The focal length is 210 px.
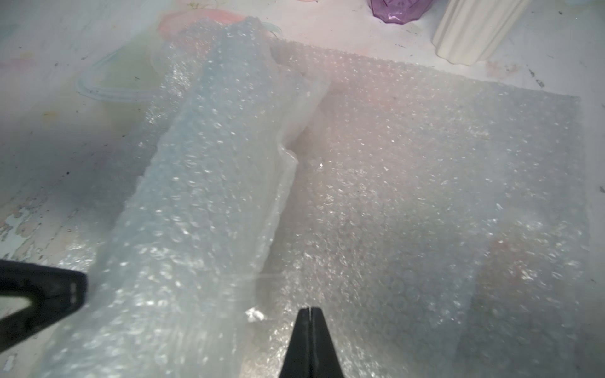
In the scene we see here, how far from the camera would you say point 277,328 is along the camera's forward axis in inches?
6.40

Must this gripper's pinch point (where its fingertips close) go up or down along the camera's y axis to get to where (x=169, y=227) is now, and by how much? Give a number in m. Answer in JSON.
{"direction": "up", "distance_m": 0.035}

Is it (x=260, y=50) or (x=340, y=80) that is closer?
(x=260, y=50)

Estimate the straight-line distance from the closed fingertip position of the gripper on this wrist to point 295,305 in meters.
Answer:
0.08

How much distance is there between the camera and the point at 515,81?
0.672ft

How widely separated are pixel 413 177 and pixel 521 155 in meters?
0.09

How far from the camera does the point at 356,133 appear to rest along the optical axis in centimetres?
20.6

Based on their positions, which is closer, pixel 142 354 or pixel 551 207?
pixel 142 354

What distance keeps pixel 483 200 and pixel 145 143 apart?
33.8 centimetres

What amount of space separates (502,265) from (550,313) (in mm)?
38

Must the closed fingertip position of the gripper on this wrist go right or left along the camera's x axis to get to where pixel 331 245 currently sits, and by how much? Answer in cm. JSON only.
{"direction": "right", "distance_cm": 2.2}

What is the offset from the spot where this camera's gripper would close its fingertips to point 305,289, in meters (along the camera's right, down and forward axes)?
(0.000, 0.019, 0.074)

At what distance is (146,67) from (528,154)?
429 millimetres

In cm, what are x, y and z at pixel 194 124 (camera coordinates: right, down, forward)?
(-6.9, -4.2, 13.3)

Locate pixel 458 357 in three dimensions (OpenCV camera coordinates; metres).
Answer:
(0.105, 0.103, 0.145)

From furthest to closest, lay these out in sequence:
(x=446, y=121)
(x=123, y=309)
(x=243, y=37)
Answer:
(x=446, y=121) > (x=243, y=37) > (x=123, y=309)

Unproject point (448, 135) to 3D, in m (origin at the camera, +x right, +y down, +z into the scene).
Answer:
(0.132, -0.051, 0.195)

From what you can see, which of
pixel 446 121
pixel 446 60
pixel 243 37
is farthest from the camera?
pixel 446 60

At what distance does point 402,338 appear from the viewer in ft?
0.50

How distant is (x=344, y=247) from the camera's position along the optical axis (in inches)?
6.90

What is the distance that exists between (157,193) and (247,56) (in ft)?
0.36

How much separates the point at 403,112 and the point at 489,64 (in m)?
0.10

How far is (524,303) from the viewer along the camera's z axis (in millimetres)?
150

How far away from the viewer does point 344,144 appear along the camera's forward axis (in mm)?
204

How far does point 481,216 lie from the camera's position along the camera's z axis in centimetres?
17.0

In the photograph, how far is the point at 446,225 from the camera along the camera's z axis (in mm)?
171

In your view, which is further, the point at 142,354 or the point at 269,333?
the point at 269,333
